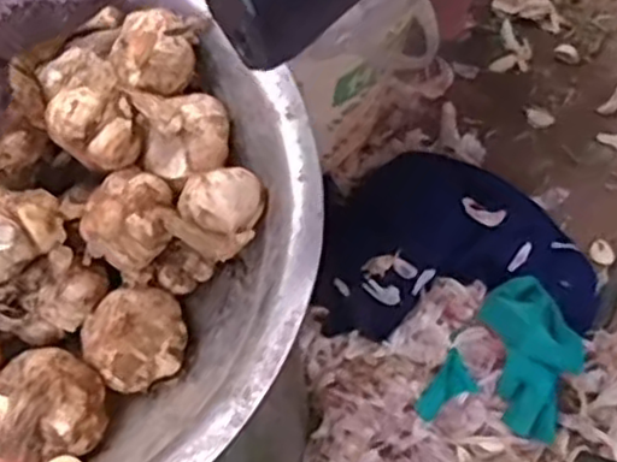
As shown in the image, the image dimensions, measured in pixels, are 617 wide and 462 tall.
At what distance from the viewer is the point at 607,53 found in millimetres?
884

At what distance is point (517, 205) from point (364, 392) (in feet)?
0.75

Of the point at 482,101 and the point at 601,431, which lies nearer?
the point at 601,431

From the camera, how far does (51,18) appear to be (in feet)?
0.82

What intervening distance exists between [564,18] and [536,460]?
18.37 inches

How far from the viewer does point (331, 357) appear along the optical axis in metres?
0.74

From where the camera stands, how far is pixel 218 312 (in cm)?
43.1

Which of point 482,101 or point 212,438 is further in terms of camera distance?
point 482,101

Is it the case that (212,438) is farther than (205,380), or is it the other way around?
(205,380)

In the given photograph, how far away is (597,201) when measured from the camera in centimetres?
83.6

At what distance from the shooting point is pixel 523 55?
884 mm

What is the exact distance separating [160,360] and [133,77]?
14.2 cm

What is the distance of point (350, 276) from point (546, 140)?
0.875 ft

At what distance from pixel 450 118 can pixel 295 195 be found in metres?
0.50

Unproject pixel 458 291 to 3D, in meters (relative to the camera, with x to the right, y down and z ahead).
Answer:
(0.135, 0.055, 0.748)

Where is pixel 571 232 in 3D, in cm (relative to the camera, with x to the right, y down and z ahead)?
(26.1, 0.2, 82.5)

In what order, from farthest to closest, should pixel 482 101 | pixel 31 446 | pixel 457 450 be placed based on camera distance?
pixel 482 101
pixel 457 450
pixel 31 446

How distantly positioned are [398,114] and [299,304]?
529mm

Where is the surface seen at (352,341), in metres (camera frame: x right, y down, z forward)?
(0.039, 0.098, 0.735)

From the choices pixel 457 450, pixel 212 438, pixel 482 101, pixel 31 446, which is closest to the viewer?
pixel 212 438

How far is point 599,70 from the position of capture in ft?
2.87

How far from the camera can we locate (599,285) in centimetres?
79.3

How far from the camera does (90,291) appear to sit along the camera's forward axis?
16.18 inches
